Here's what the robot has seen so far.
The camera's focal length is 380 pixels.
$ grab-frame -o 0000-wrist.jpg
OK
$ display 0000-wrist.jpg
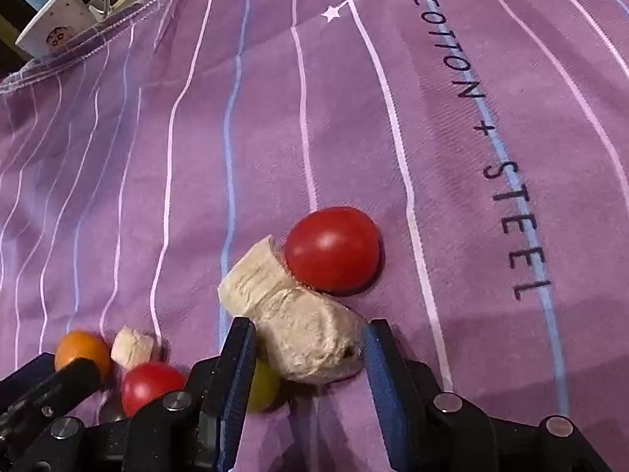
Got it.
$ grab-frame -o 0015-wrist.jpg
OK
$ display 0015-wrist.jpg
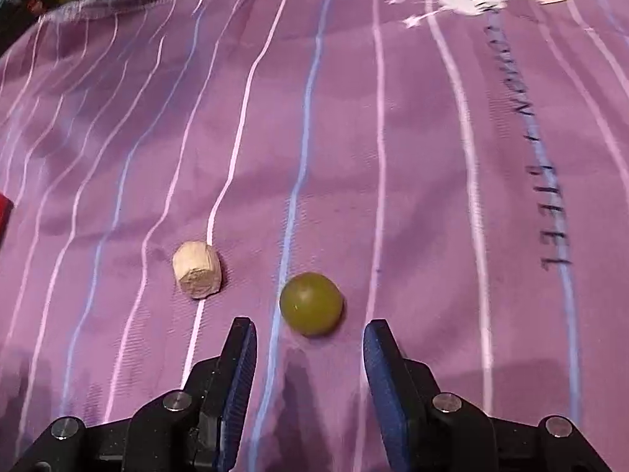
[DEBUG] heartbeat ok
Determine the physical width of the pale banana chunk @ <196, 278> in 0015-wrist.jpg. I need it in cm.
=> 2.3 cm
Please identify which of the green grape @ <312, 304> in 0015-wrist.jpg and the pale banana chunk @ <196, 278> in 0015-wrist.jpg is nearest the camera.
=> The green grape
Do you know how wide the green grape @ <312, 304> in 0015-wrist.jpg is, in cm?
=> 2.8 cm
